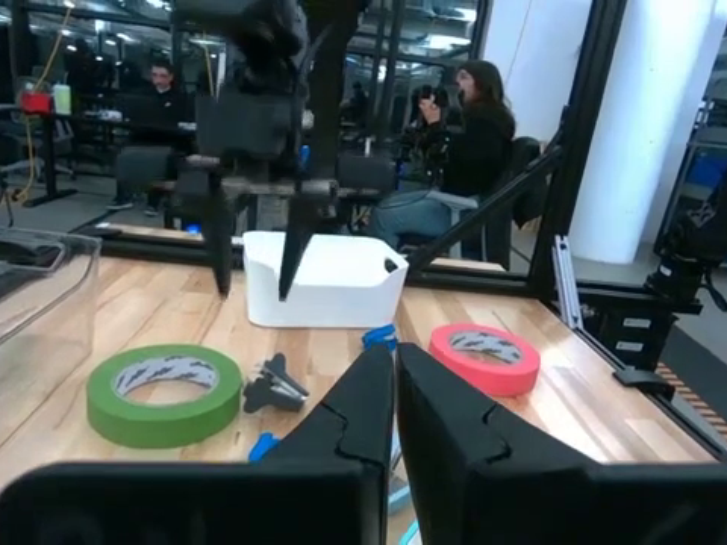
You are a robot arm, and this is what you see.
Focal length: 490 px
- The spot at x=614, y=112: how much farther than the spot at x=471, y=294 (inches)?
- 128.1 in
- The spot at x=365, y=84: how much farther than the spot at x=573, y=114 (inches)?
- 118.5 in
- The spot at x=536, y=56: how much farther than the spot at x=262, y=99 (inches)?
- 149.2 in
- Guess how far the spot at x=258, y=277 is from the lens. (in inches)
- 21.7 in
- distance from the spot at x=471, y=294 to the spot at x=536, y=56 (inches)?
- 156.1 in
